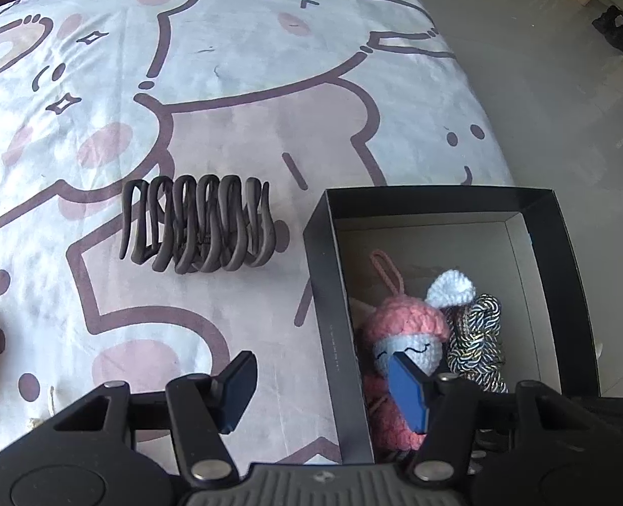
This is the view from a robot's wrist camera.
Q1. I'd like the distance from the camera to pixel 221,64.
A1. around 0.321 m

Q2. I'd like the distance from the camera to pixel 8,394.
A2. around 0.194 m

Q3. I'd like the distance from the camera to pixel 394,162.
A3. around 0.320 m

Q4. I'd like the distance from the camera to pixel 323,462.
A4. around 0.228 m

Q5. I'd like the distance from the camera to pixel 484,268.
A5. around 0.304 m

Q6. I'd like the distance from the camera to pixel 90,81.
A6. around 0.288 m

